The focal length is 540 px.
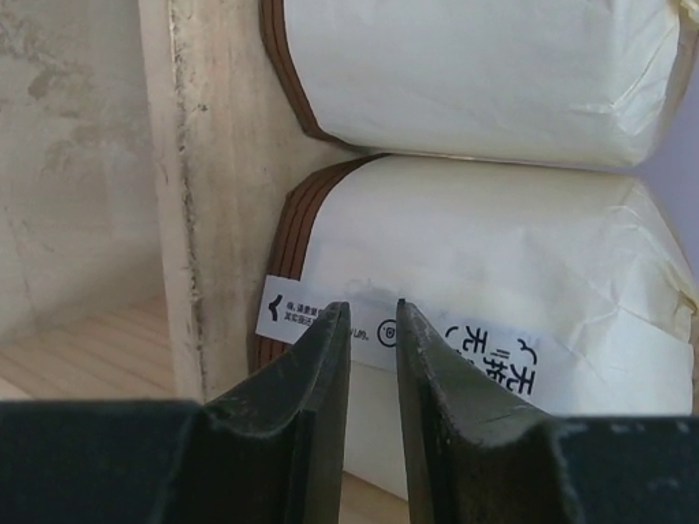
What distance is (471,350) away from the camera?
14.6 cm

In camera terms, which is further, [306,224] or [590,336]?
[306,224]

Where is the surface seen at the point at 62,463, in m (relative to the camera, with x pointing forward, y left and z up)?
(0.033, 0.017, -0.012)

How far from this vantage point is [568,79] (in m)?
0.113

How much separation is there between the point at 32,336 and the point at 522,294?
31.3 cm

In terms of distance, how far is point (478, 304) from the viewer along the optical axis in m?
0.148

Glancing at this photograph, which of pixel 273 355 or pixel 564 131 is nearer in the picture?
pixel 564 131

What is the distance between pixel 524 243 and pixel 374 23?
71 mm

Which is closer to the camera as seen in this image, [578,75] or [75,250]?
[578,75]

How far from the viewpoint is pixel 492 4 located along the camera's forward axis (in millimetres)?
114

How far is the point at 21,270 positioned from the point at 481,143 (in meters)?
0.297

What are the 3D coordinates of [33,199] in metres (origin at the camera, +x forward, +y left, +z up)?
(0.326, 0.188, 0.037)

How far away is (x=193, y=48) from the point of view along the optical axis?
0.496ft

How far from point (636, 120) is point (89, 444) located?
126 millimetres

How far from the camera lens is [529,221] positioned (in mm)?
150

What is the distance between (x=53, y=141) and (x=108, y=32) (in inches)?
3.09

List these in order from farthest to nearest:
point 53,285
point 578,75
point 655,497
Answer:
point 53,285
point 578,75
point 655,497

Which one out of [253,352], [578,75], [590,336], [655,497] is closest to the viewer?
[655,497]

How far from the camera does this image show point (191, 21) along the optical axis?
149mm

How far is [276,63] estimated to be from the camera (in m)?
0.168

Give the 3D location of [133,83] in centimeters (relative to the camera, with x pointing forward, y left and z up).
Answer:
(36.2, 14.5, 11.9)

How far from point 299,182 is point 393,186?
0.125 ft

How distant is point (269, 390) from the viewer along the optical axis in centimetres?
8.6
